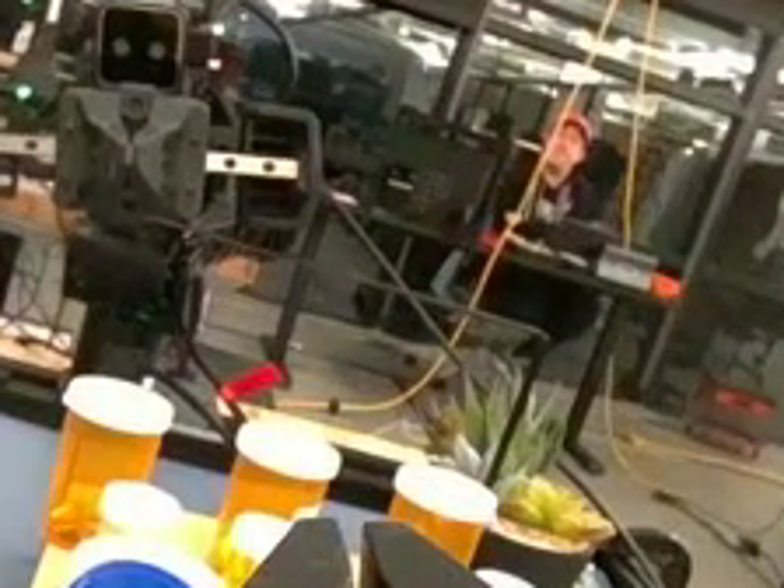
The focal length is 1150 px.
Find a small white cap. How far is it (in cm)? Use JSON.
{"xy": [120, 407], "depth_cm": 48.8}
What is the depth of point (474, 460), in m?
0.64
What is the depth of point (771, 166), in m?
4.36
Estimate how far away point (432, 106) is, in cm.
424.6
